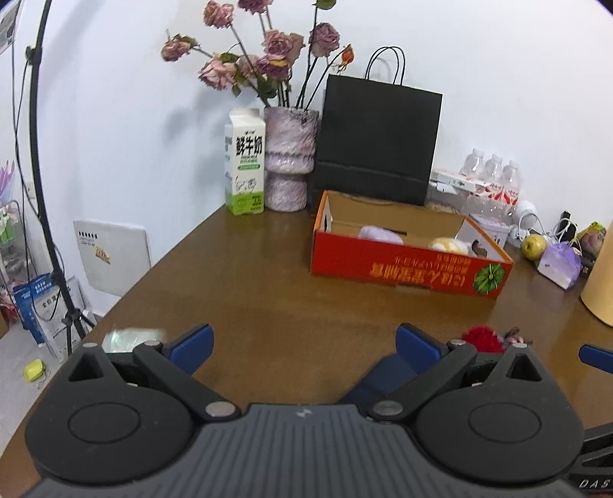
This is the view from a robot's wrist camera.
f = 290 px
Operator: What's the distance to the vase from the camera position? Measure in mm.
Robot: About 592 millimetres.
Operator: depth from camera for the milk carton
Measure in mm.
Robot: About 572 millimetres.
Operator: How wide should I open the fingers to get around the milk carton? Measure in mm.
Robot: About 86 millimetres.
